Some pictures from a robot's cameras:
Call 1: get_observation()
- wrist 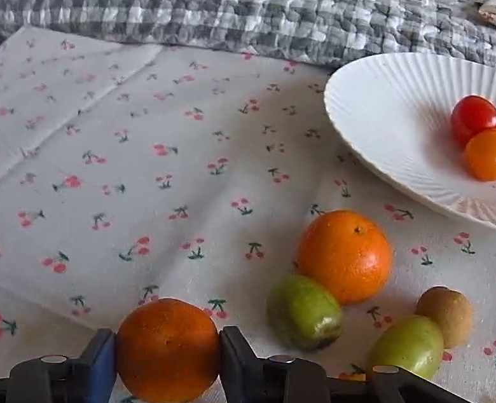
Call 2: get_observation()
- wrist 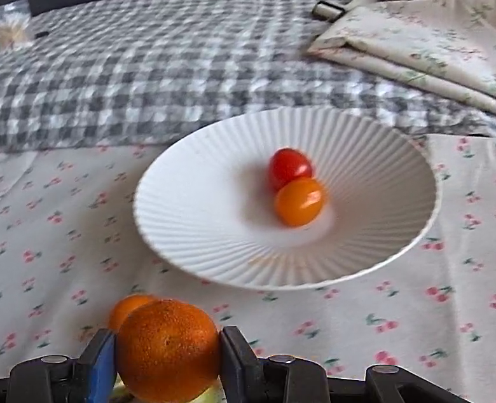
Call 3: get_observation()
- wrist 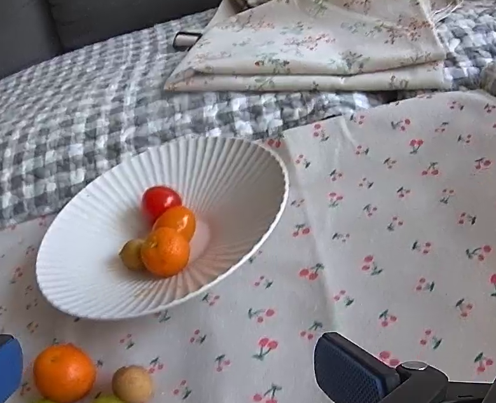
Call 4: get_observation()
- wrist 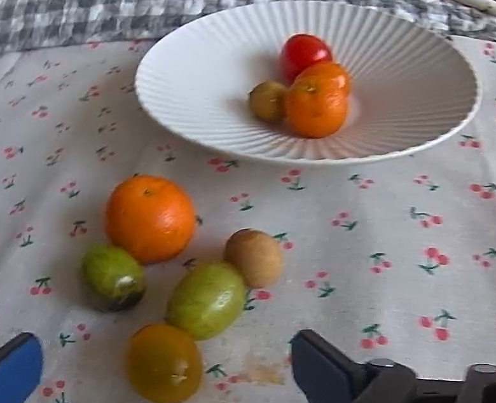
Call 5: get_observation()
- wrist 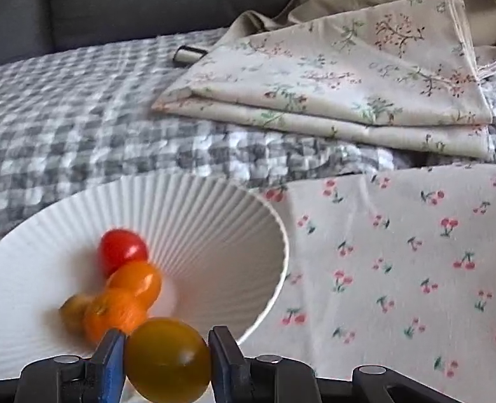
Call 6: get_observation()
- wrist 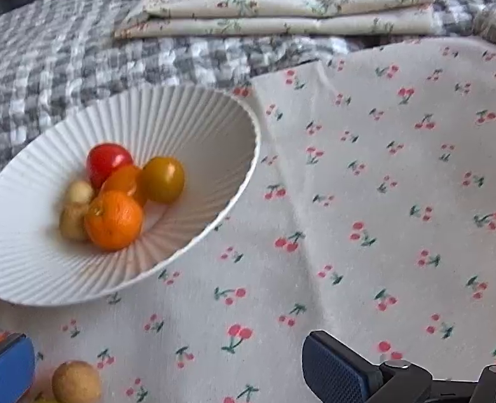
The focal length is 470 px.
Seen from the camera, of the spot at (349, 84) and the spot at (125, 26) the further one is the spot at (125, 26).
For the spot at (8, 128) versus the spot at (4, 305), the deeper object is the spot at (8, 128).
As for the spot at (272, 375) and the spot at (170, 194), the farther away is the spot at (170, 194).
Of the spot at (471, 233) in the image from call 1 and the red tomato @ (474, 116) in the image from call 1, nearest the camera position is the spot at (471, 233) in the image from call 1.
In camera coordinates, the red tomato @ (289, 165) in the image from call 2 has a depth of 36 cm.
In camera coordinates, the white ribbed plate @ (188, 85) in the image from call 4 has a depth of 31 cm.
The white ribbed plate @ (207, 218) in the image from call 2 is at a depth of 35 cm.
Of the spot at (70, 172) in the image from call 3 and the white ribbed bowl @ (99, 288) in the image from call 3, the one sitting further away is the spot at (70, 172) in the image from call 3.
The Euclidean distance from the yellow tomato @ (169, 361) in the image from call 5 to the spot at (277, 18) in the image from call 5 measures 67 cm.
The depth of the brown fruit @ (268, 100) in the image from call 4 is 29 cm.
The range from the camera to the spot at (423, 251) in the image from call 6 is 25 cm.
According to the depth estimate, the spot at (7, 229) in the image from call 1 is 25 cm from the camera.
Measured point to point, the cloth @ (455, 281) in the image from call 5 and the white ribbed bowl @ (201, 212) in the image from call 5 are 18 cm apart.
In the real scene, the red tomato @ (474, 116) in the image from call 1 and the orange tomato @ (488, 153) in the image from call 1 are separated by 3 cm, point to point.
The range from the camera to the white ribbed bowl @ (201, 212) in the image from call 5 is 35 cm.
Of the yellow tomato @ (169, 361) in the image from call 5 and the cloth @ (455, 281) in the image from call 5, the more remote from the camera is the cloth.
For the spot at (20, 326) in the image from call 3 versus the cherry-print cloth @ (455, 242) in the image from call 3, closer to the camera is the cherry-print cloth @ (455, 242) in the image from call 3.
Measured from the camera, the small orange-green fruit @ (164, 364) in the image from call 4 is 16 cm away.
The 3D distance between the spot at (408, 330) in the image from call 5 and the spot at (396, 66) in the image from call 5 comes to 31 cm.
